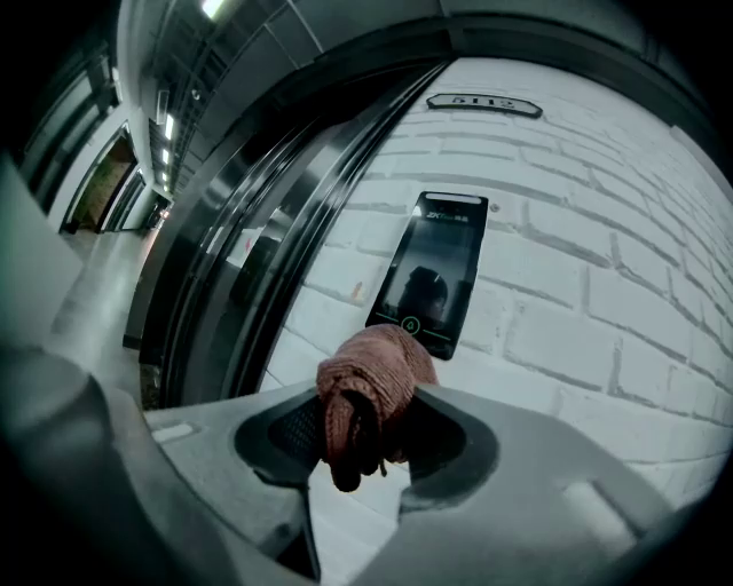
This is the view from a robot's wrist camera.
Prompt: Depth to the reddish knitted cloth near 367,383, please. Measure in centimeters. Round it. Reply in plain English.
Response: Its depth is about 7cm.

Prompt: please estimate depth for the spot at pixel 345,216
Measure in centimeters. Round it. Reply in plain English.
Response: It's roughly 23cm from the lens.

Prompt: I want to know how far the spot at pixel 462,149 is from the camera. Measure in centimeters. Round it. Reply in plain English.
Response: It's roughly 20cm from the lens.

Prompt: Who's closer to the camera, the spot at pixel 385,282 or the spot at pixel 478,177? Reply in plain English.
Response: Closer: the spot at pixel 385,282

